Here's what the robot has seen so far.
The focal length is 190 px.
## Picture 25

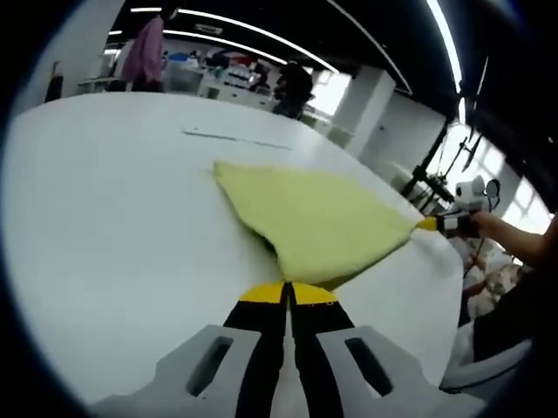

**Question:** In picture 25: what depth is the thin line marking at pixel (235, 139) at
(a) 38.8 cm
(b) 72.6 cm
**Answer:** a

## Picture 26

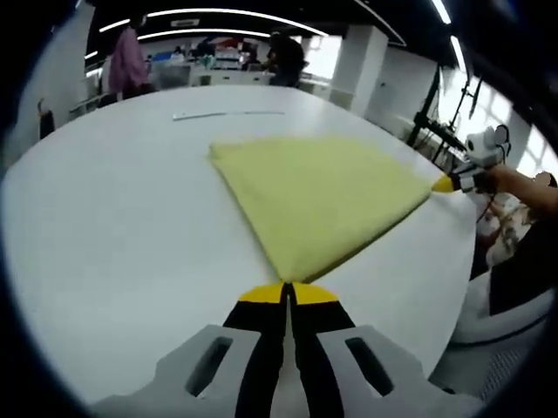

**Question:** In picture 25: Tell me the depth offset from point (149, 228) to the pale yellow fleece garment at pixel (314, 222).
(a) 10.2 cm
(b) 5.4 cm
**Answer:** a

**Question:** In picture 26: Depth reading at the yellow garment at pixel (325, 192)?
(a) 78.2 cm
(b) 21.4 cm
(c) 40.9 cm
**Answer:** b

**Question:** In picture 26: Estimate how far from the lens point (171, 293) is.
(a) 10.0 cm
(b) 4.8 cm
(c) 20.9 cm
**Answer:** a

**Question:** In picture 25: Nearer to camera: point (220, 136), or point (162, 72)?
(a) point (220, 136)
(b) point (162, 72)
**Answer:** a

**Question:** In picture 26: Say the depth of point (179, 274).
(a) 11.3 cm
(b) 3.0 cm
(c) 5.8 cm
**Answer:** a

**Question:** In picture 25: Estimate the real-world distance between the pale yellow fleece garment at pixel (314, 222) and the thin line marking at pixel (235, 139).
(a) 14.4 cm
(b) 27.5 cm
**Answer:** b

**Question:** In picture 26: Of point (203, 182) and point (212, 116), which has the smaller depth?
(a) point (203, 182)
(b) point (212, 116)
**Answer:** a

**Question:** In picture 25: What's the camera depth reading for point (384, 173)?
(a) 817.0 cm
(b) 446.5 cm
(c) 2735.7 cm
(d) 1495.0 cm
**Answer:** b

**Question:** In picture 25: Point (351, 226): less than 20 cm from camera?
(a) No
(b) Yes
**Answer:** a

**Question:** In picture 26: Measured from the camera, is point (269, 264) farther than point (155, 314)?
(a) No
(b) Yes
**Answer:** b

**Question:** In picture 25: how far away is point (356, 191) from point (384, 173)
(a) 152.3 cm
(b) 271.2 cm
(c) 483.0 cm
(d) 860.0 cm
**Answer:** c

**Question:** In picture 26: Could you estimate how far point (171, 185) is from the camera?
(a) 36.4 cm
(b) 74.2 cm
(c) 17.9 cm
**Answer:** c

